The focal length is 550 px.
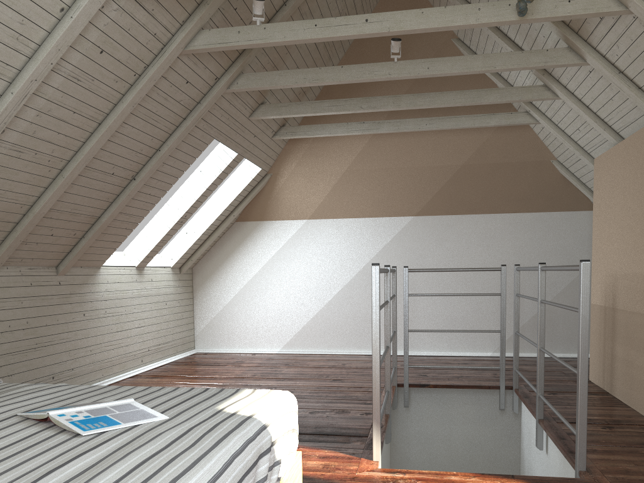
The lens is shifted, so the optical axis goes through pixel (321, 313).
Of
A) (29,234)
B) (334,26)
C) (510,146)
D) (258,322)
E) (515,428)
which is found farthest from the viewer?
(258,322)

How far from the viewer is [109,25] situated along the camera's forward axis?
2271 millimetres

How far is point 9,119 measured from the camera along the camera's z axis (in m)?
2.20

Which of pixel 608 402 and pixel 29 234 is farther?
pixel 608 402

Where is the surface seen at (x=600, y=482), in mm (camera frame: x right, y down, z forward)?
(1033, 626, 2052)

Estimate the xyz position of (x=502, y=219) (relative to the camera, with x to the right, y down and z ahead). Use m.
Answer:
(1.63, -0.85, 4.98)

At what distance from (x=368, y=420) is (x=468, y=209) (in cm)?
276

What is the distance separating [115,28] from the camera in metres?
2.31

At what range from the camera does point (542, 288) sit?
288 cm

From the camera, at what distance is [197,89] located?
3.12 metres

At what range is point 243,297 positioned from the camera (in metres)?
5.47

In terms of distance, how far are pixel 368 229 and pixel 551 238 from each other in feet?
5.34

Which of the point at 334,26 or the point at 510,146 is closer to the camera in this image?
the point at 334,26

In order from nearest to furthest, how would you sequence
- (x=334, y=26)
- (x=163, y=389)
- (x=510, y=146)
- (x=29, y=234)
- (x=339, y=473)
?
(x=163, y=389), (x=339, y=473), (x=334, y=26), (x=29, y=234), (x=510, y=146)

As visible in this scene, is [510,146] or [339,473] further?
[510,146]

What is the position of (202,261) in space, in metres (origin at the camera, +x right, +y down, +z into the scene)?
(-1.19, -0.52, 5.52)

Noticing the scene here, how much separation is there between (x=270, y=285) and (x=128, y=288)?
1480 millimetres

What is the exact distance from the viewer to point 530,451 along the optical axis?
11.1 feet

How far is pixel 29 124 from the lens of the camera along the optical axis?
2366mm

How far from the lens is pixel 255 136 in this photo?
421 cm

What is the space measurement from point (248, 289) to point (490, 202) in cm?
241

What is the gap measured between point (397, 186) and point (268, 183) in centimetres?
117

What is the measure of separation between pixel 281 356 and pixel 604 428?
10.1 ft
